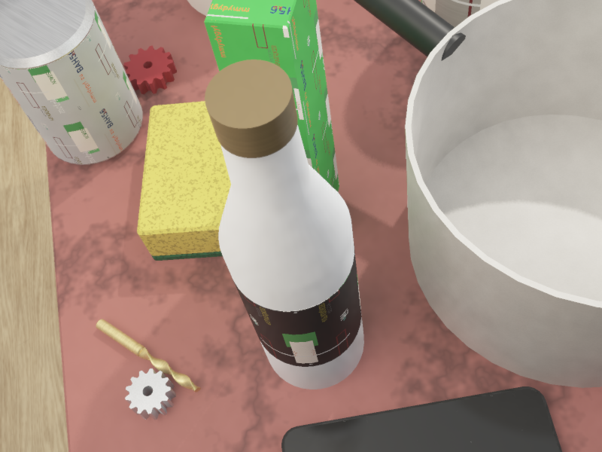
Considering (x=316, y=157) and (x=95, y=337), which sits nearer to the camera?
(x=316, y=157)

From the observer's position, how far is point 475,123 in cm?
49.7

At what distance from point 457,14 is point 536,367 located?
24.5 centimetres

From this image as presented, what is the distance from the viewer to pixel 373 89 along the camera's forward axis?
1.780 ft

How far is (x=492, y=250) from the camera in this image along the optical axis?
462 millimetres

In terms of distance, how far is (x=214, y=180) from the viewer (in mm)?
472

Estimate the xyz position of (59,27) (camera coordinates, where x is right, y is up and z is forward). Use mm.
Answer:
(-148, 121, 453)

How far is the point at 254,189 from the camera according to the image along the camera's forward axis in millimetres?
276

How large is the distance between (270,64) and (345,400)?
236mm

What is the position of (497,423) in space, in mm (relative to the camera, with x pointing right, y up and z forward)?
(108, -108, 405)

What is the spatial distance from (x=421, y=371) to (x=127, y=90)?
0.903ft

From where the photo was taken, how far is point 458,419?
1.342 ft

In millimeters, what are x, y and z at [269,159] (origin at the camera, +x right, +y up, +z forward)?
(-11, 23, 262)

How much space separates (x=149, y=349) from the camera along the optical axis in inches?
18.11

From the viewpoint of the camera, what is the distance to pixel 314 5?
0.360 meters

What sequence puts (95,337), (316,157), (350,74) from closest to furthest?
(316,157) → (95,337) → (350,74)

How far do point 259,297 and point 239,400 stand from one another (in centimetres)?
12.9

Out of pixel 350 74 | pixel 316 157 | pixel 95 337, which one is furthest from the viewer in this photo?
pixel 350 74

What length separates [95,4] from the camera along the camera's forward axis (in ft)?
2.041

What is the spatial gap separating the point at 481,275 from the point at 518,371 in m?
0.100

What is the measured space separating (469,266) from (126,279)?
23.6cm

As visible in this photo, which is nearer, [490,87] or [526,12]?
[526,12]

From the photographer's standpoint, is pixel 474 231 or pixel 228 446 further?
pixel 474 231
